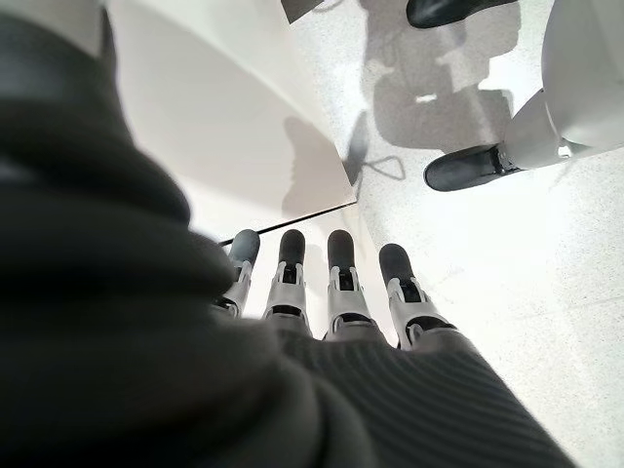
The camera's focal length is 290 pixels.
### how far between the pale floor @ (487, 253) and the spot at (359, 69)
42.2 cm

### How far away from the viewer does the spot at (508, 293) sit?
49.8 cm

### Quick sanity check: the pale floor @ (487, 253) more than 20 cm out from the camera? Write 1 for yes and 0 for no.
1

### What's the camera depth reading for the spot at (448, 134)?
51.7 cm

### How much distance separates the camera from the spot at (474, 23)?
48.2 cm

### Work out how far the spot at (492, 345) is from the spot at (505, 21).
54.9 cm

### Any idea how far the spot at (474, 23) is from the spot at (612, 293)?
49.4 cm

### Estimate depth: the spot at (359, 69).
57.1 cm

